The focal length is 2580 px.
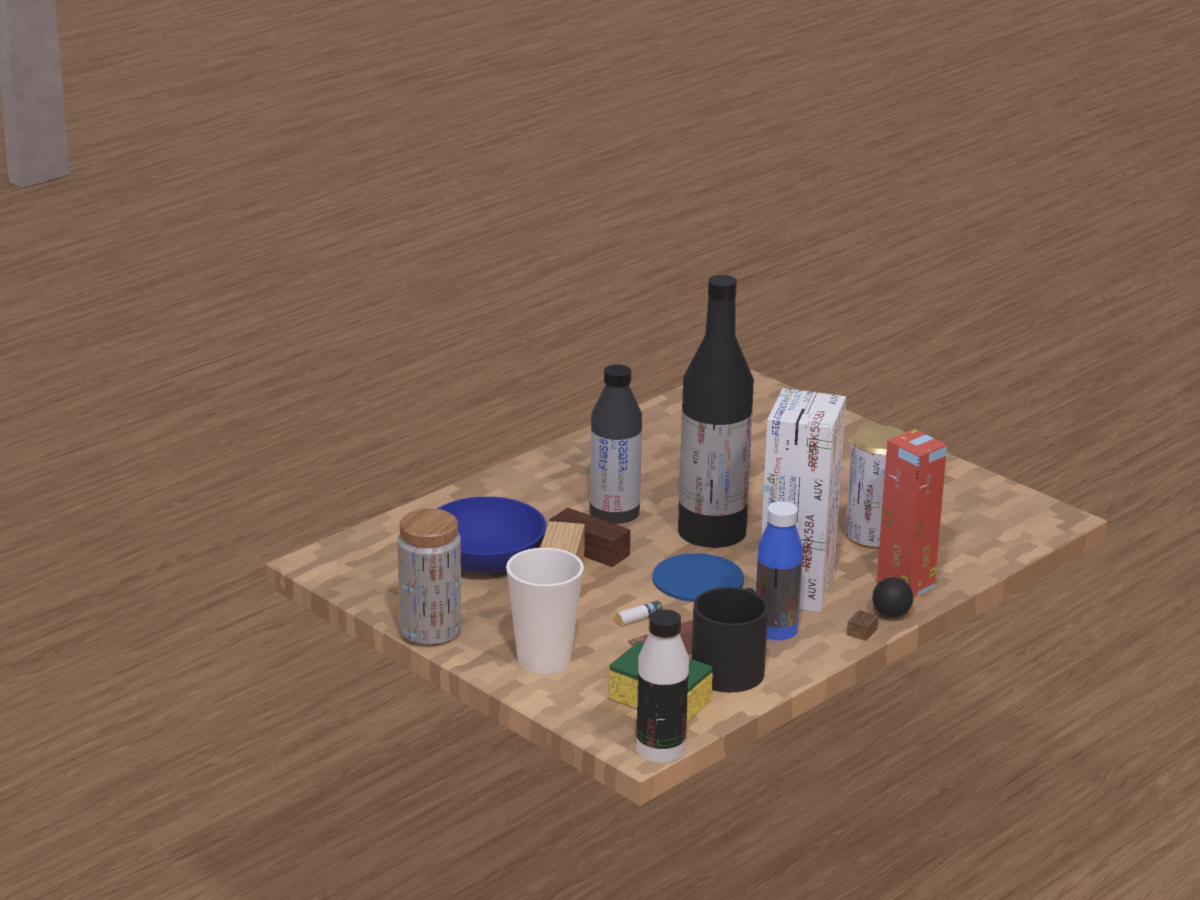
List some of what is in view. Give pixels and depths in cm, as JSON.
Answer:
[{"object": "jar", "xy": [429, 577], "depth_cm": 258.1}, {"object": "bottle", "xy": [716, 429], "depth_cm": 275.0}]

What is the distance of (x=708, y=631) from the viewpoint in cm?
253.2

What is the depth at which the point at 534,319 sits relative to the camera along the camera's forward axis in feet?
16.930

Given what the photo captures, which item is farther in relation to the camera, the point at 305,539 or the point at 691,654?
the point at 305,539

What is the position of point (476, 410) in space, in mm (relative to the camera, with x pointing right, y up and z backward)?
(-229, 73, -4790)

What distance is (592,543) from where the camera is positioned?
9.113 ft

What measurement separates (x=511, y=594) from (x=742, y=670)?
0.240m

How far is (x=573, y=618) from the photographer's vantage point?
100.92 inches

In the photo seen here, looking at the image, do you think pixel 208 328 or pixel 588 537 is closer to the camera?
pixel 588 537

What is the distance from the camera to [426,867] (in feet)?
11.586

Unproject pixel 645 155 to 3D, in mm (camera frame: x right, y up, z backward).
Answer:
(106, 684, -5995)

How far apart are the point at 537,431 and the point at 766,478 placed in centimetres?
209.5

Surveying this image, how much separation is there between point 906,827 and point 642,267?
2.023 m

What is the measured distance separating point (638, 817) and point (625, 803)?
0.038 meters

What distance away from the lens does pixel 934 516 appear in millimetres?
2698

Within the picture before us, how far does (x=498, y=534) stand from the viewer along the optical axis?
2814 millimetres

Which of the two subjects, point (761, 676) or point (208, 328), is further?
point (208, 328)

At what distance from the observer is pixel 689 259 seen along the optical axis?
5.448 m
